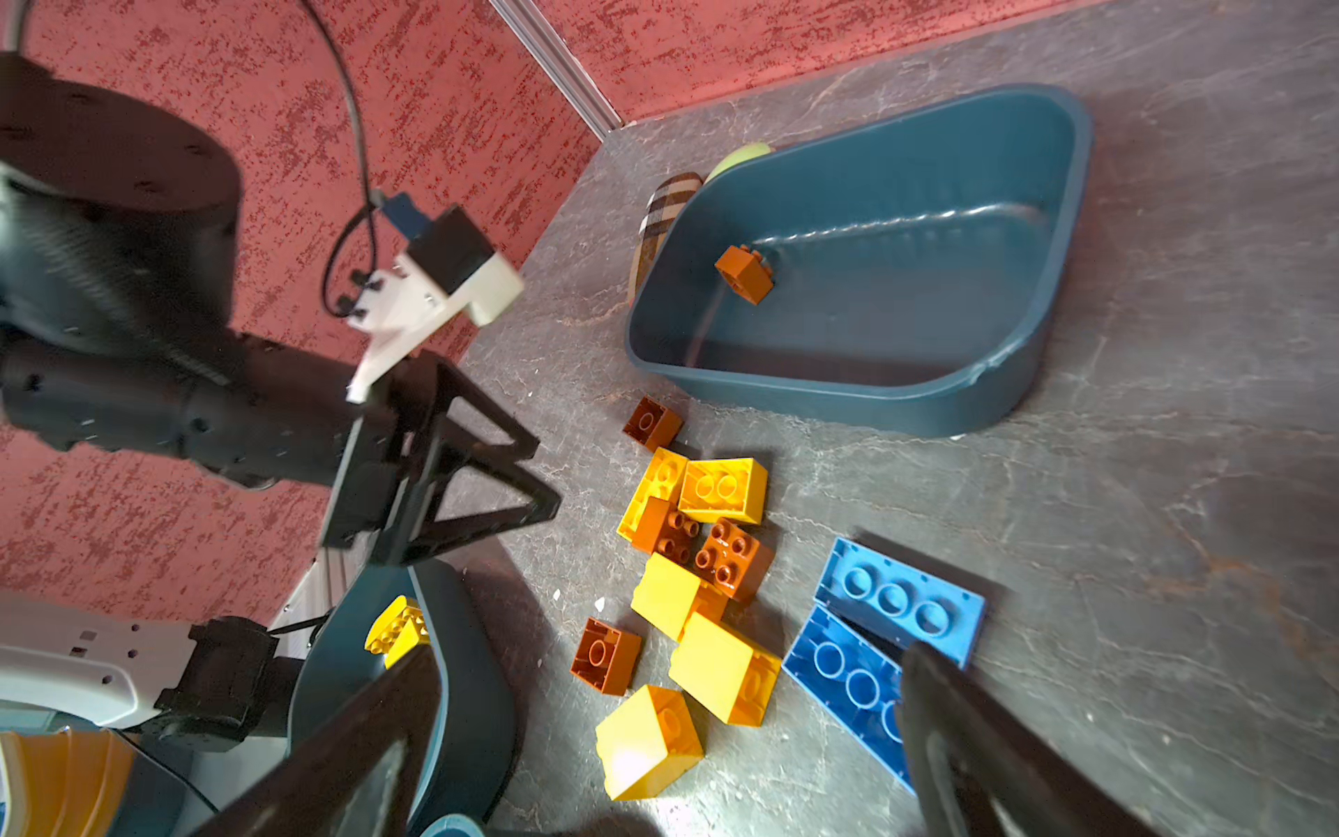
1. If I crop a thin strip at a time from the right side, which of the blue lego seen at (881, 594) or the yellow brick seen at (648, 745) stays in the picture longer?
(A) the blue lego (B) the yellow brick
(B)
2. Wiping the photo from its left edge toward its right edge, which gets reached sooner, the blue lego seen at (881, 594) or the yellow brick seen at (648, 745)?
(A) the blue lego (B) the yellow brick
(B)
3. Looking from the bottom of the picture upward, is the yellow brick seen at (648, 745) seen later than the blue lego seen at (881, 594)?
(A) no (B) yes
(A)
